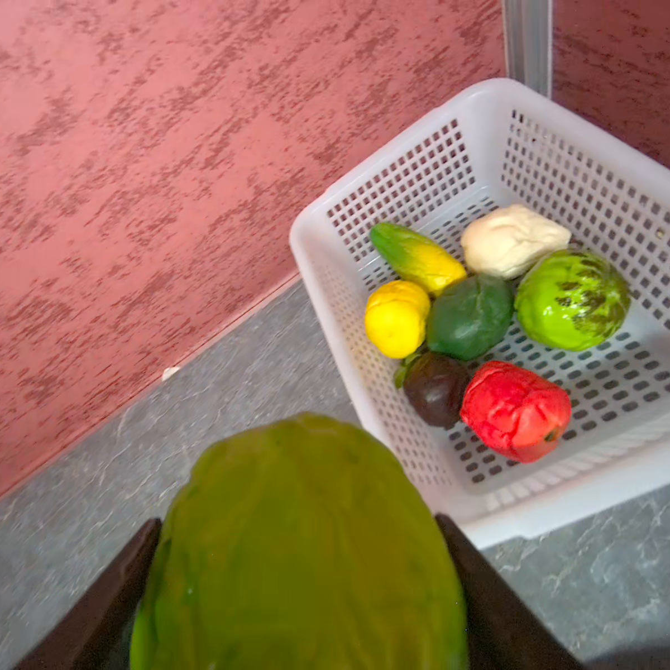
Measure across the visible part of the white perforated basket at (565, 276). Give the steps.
Actual size ≈ 35.9 cm
Endpoints: (483, 83), (655, 487)
Size in the image = √((655 - 483)² + (487 - 83)²) = 439 px
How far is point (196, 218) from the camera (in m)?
0.459
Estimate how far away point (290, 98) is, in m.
0.401
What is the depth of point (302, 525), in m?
0.071
